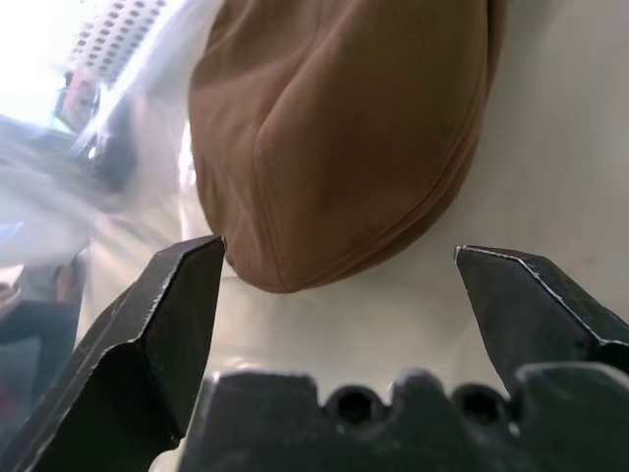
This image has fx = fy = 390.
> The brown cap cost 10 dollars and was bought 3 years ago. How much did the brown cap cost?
The brown cap cost 10 dollars.
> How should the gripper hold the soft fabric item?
Gently, by a fabric edge
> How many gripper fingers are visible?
There are two gripper fingers visible.
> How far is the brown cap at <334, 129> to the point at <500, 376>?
0.076 meters
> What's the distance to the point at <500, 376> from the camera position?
0.085 meters
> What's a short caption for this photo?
Brown cap below a black gripper
